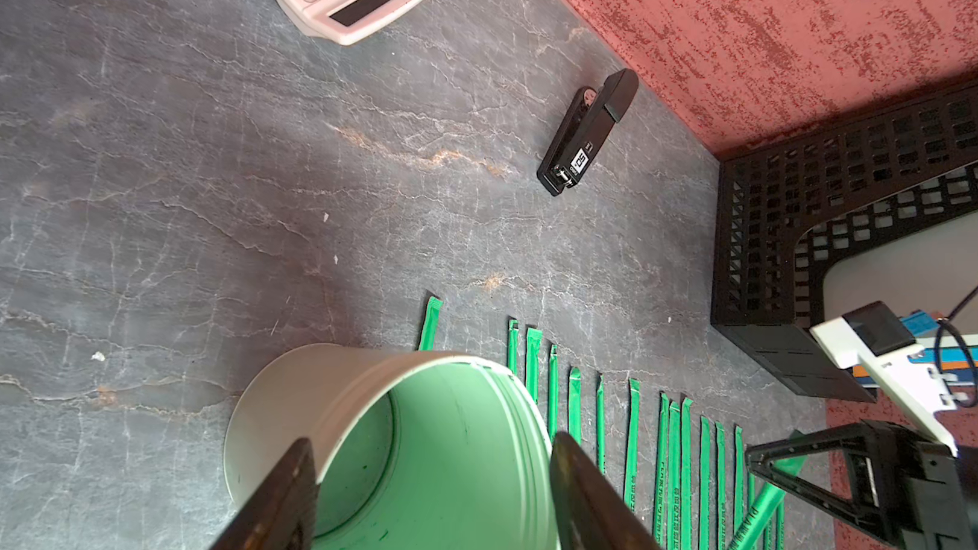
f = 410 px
[request] How far does the black stapler extend at its longest (metres)? Round it. Tell me briefly.
[reply] In the real world, the longest dimension of the black stapler is about 0.15 m.
[request] Depth of the black stapler from the viewer (metres)? Round it. Tell me briefly.
[reply] The z-distance from the camera to the black stapler is 0.41 m.
